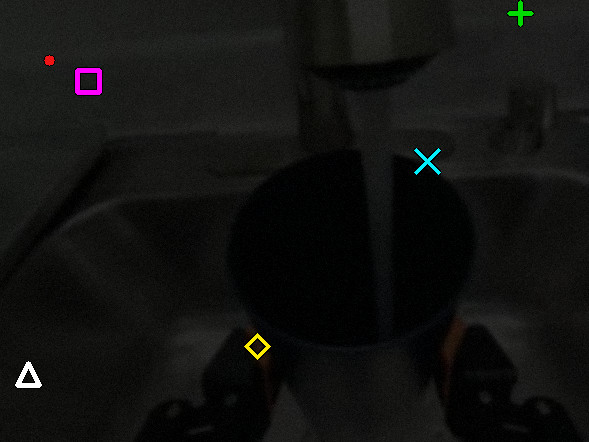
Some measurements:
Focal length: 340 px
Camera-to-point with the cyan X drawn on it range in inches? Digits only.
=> 13.0
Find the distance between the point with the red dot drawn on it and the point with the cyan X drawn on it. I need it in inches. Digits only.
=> 16.9
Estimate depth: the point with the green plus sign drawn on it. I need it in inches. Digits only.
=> 13.1
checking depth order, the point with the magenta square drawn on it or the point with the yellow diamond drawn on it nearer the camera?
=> point with the yellow diamond drawn on it
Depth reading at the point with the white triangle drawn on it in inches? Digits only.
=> 12.2
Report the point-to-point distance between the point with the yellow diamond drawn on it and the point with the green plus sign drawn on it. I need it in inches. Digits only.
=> 16.2
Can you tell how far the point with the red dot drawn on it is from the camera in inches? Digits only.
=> 17.3
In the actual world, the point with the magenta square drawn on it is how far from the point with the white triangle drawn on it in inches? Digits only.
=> 12.3
